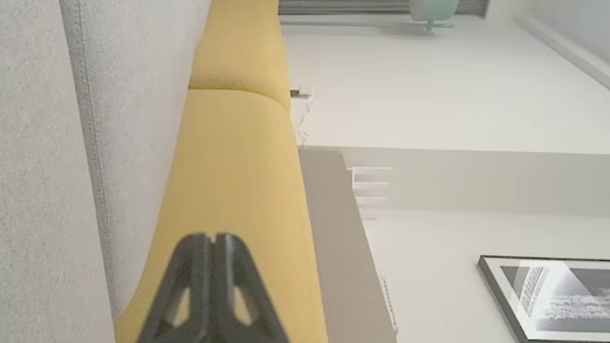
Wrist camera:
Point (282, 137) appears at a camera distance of 1.61 m.
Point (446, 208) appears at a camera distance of 2.42 m.
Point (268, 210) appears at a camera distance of 1.24 m.
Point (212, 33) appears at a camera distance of 2.28 m.
